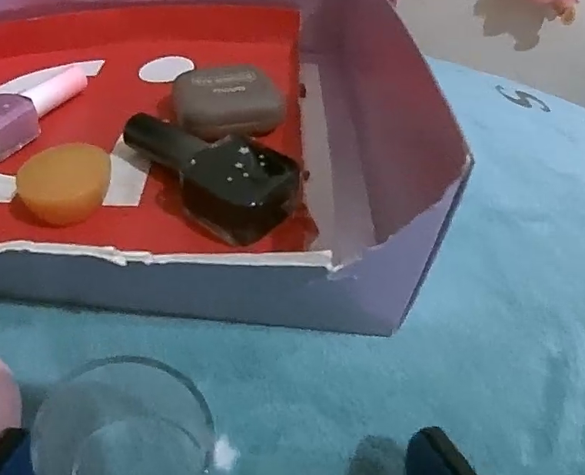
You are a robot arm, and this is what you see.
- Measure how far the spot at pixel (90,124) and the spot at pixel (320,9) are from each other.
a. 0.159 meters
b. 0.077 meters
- a
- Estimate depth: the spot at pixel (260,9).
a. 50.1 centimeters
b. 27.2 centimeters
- b
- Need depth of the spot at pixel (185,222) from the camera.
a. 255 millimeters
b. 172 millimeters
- b
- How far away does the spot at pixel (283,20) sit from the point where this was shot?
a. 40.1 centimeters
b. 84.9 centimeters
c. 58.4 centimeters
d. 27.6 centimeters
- d
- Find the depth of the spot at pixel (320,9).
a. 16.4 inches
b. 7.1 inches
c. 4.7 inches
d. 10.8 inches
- d
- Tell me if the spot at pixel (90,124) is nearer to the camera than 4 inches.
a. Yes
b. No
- b
